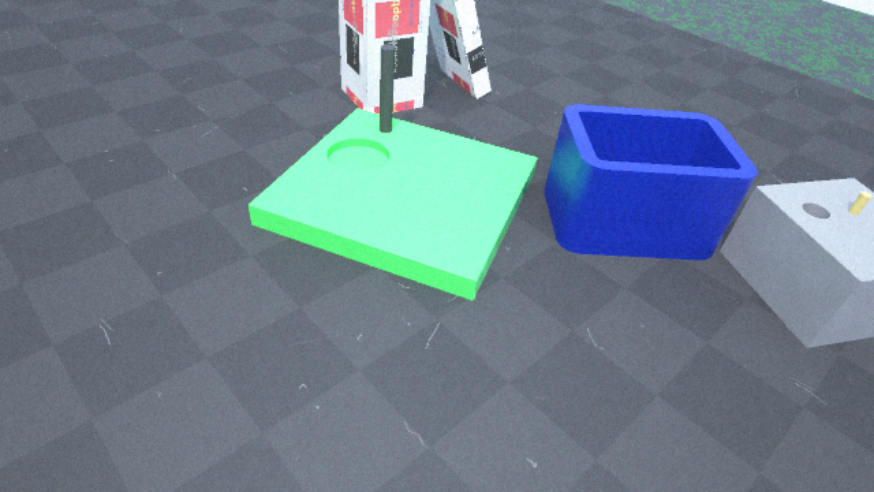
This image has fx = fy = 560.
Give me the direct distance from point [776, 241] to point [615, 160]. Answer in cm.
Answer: 10 cm
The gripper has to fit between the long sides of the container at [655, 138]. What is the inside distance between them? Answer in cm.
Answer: 5 cm
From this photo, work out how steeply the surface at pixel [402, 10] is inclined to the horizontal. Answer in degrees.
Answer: 90°
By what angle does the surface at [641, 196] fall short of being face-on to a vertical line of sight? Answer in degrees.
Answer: 90°
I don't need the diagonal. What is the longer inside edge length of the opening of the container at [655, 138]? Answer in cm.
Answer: 8 cm
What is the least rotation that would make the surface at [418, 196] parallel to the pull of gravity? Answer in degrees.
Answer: 90°
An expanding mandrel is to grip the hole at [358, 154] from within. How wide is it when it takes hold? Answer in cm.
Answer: 4 cm
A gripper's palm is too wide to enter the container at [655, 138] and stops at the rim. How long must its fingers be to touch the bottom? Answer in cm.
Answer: 5 cm
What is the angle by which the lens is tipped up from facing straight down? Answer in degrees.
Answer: 49°
